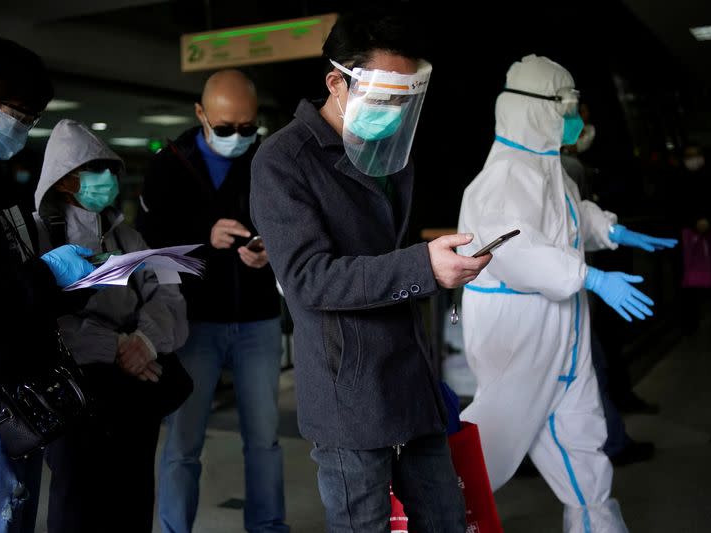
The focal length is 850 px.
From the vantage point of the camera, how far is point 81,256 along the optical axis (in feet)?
6.30

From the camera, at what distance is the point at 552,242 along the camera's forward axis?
2594mm

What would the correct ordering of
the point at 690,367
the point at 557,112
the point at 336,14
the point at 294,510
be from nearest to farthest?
the point at 557,112 < the point at 294,510 < the point at 336,14 < the point at 690,367

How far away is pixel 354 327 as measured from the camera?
5.59 feet

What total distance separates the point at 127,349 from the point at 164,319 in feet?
0.68

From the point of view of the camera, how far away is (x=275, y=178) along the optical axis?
1710 mm

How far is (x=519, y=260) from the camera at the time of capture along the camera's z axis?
8.42ft

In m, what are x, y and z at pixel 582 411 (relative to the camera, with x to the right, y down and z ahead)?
(0.74, 0.47, 2.75)

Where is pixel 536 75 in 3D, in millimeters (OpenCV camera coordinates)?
(615, -649, 2883)

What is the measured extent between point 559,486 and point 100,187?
5.63 feet

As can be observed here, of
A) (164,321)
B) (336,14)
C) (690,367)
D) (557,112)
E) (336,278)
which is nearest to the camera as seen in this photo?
(336,278)

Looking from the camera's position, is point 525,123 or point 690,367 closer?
point 525,123

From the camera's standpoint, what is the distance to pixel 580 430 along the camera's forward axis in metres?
2.73

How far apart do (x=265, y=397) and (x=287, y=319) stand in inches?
122

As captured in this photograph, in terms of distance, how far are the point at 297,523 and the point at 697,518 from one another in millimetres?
1607

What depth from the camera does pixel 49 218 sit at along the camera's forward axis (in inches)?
88.9

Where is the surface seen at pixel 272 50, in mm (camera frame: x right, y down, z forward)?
(-517, -1347, 5284)

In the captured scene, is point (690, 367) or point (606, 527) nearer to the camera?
point (606, 527)

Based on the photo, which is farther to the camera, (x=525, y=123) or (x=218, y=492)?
(x=218, y=492)

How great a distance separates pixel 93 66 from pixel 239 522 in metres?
4.14

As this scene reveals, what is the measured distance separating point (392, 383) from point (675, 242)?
1596mm

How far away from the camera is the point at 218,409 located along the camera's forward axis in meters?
5.27

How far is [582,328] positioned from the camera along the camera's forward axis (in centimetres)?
282
